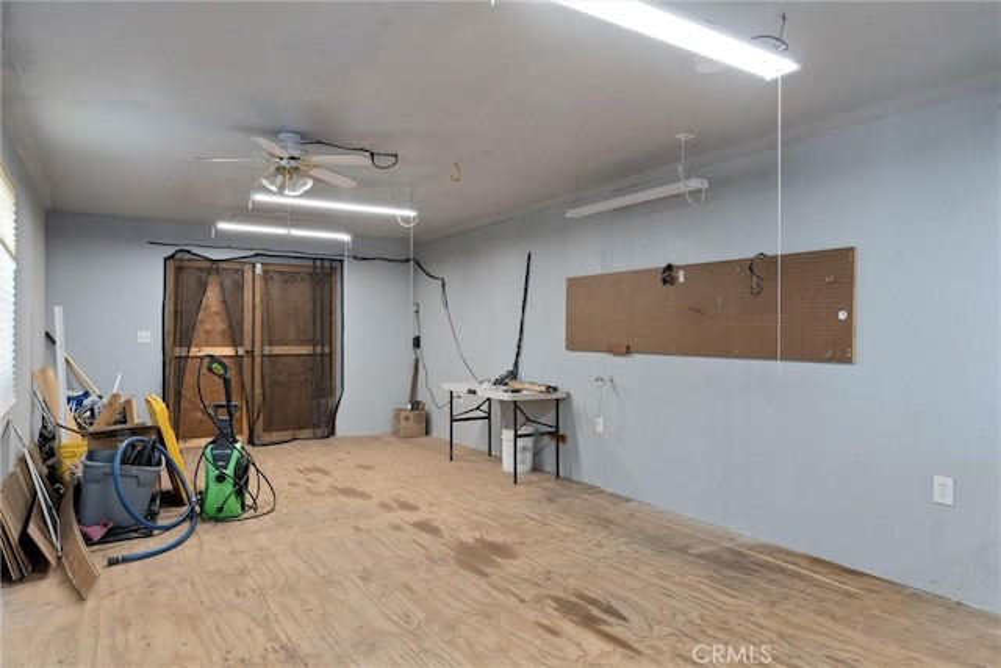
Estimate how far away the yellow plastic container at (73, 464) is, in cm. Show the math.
Edges: (68, 440), (68, 482)
Actual span ~ 30.3 cm
Span in pixels = 482 - 440 = 42 px
Focal length ~ 610 px
Depth = focal length * actual span / span in pixels = 610 * 30.3 / 42 = 440.1 cm
